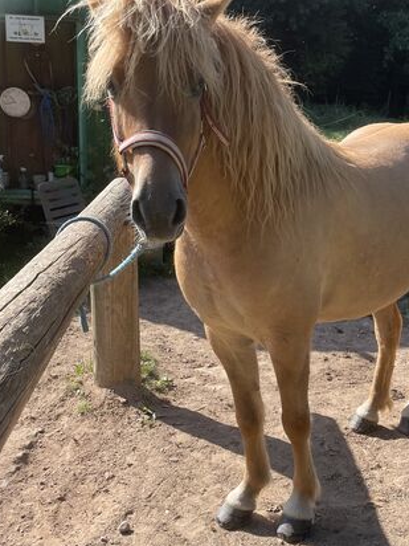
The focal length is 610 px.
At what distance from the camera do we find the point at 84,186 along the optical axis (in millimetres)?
6568

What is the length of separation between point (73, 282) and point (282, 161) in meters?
0.84

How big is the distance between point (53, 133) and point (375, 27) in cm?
2016

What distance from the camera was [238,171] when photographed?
2.06 metres

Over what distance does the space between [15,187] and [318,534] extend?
5344 millimetres

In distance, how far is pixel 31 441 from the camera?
3.27m

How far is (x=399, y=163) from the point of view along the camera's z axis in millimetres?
3000

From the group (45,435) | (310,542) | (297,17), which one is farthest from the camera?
(297,17)

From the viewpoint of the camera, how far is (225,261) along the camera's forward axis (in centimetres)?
216

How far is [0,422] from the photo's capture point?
4.18 feet

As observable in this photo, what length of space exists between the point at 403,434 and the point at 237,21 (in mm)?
2347

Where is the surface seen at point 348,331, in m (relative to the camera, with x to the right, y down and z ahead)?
(1.14, 0.47, 4.78)

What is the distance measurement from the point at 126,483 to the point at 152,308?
8.23 feet

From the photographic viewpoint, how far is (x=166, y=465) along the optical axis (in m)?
3.05

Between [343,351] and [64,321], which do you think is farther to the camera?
[343,351]

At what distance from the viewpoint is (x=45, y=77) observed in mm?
6732

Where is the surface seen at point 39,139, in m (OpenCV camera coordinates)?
(-1.83, -1.47, 6.85)

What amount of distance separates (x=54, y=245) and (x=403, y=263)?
1568 mm

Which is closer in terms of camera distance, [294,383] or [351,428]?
[294,383]

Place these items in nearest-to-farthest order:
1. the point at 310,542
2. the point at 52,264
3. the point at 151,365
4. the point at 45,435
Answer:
the point at 52,264 < the point at 310,542 < the point at 45,435 < the point at 151,365

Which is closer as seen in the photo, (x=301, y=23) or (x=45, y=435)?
(x=45, y=435)

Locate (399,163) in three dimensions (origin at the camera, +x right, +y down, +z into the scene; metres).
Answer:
(0.97, -0.54, 3.00)

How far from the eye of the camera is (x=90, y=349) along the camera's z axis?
4.47 metres
